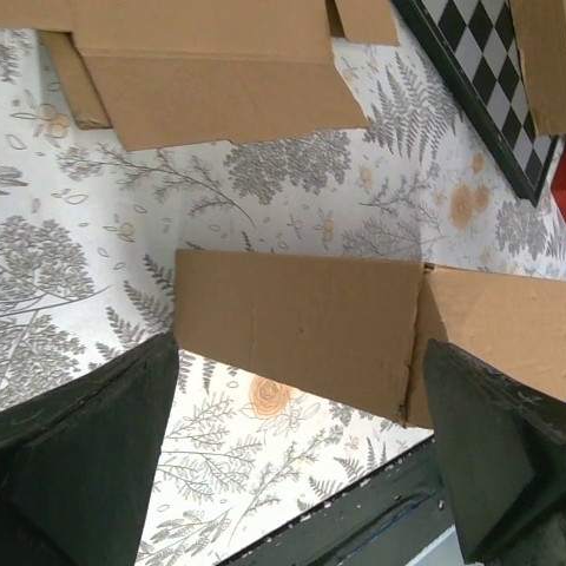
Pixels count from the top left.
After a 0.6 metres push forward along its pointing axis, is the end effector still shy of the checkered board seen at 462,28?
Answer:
no
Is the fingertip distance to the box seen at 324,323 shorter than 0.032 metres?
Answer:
no
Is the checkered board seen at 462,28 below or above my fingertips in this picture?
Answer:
above
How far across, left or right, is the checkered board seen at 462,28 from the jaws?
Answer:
0.144 metres right
